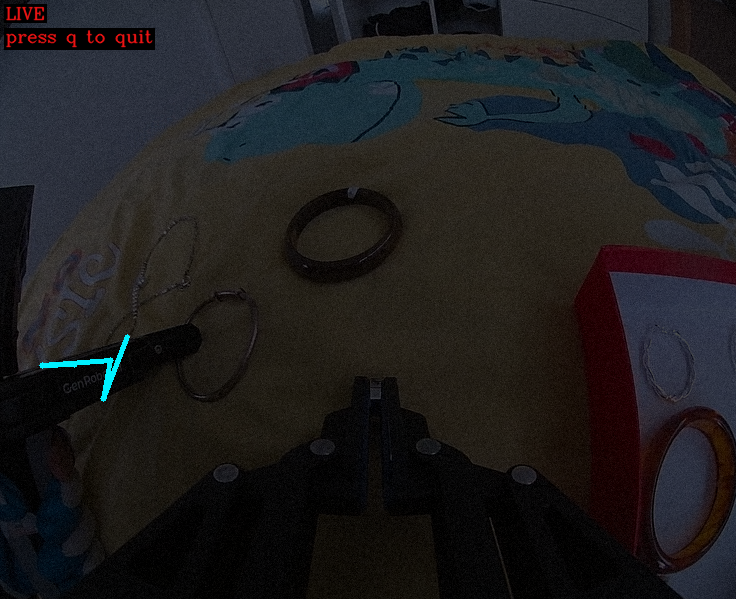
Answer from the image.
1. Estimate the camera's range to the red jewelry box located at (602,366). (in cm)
The red jewelry box located at (602,366) sits about 8.9 cm away.
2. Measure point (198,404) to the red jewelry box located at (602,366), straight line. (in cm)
Roughly 18.4 cm in a straight line.
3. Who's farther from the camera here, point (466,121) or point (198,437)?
point (466,121)
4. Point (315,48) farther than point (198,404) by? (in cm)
Around 112.5 cm deeper.
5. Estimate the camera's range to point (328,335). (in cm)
Roughly 14.7 cm.
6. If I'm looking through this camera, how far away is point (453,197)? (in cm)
It's roughly 18.6 cm from the lens.
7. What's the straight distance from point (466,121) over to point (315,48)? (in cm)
Close to 162.7 cm.
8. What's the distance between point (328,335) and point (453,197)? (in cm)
It comes to 11.7 cm.
